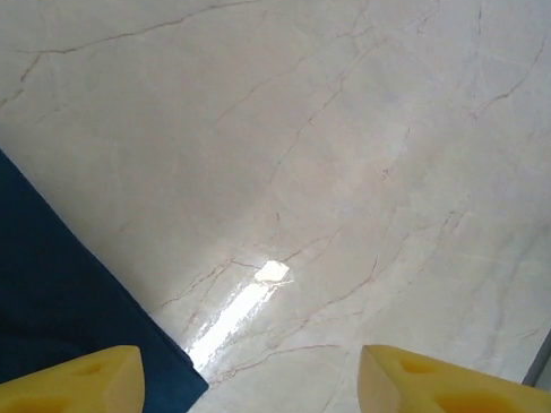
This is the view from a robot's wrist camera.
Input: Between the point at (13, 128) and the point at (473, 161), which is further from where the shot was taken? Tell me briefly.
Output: Looks like the point at (473, 161).
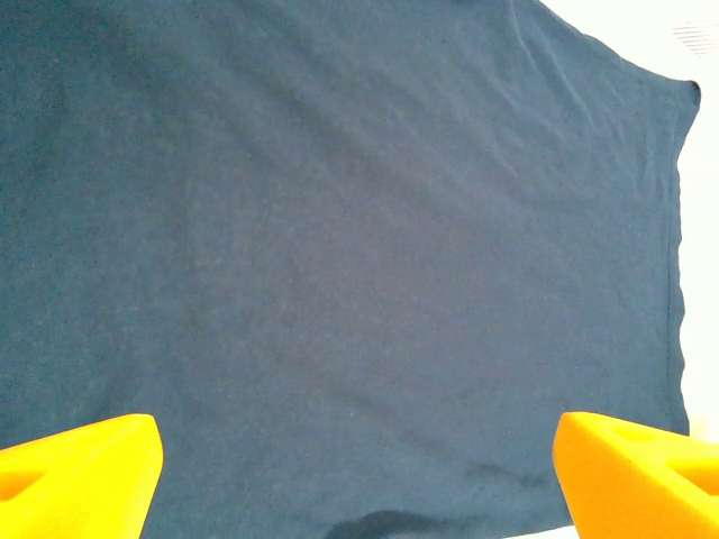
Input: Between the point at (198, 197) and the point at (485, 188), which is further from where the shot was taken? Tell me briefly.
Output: Looks like the point at (485, 188).
